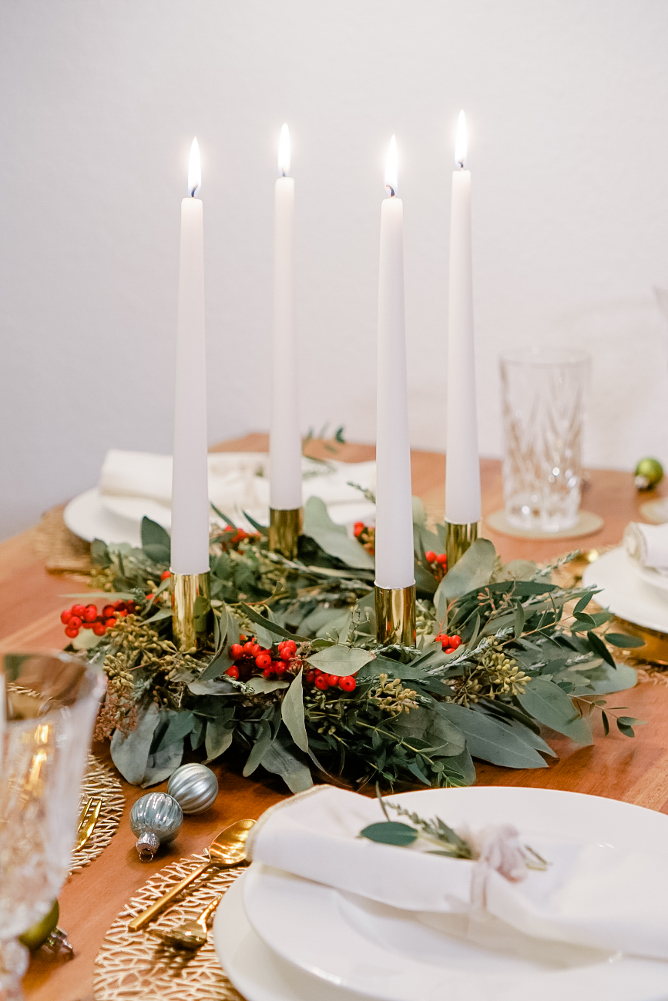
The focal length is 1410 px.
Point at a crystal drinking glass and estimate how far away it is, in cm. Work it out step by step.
Pixel: (543, 437)
Opposite edges: (541, 530), (545, 351)
Apparent size = √((545 - 541)² + (530 - 351)²) = 179 px
Actual size ≈ 17.4 cm
Distance from the camera = focal length × actual size / apparent size = 1410 × 17.4 / 179 = 137.1 cm
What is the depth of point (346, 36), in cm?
178.3
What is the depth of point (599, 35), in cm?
159.7
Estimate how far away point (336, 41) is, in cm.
179.5
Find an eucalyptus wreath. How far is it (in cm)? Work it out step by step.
Pixel: (336, 639)
Opposite edges: (75, 647), (632, 671)
Apparent size = √((632 - 75)² + (671 - 647)²) = 558 px
Actual size ≈ 33.0 cm
Distance from the camera = focal length × actual size / apparent size = 1410 × 33.0 / 558 = 83.4 cm
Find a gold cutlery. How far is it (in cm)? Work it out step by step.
Pixel: (216, 858)
Opposite edges: (130, 930), (254, 821)
Apparent size = √((254 - 130)² + (930 - 821)²) = 165 px
Actual size ≈ 8.7 cm
Distance from the camera = focal length × actual size / apparent size = 1410 × 8.7 / 165 = 74.3 cm
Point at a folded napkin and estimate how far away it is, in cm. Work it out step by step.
Pixel: (236, 483)
Opposite edges: (101, 479), (374, 489)
Apparent size = √((374 - 101)² + (489 - 479)²) = 273 px
Actual size ≈ 24.9 cm
Distance from the camera = focal length × actual size / apparent size = 1410 × 24.9 / 273 = 128.6 cm
